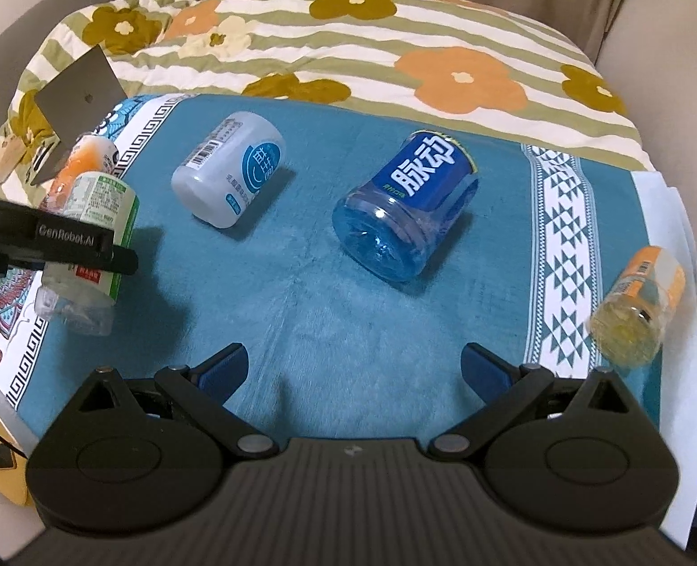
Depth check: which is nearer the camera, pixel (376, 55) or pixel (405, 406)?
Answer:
pixel (405, 406)
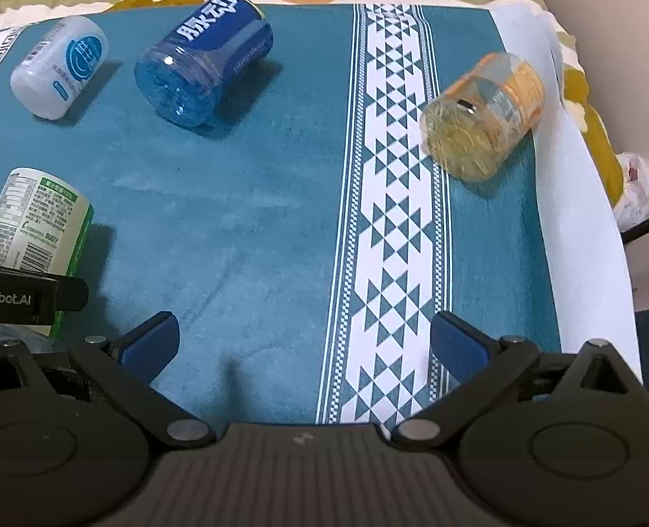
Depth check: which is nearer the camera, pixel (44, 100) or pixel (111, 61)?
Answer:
pixel (44, 100)
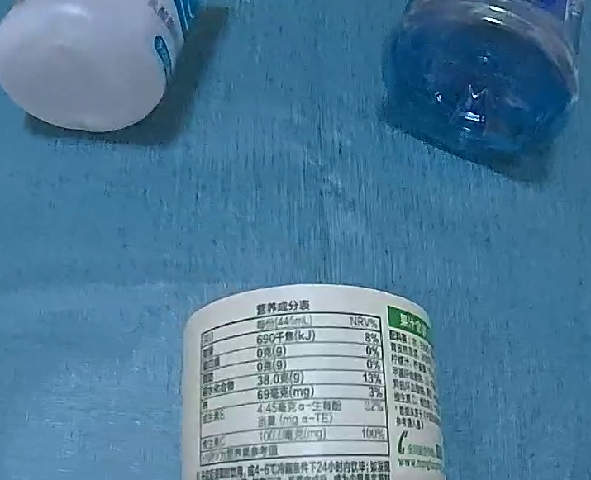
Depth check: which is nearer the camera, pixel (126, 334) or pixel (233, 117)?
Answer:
pixel (126, 334)
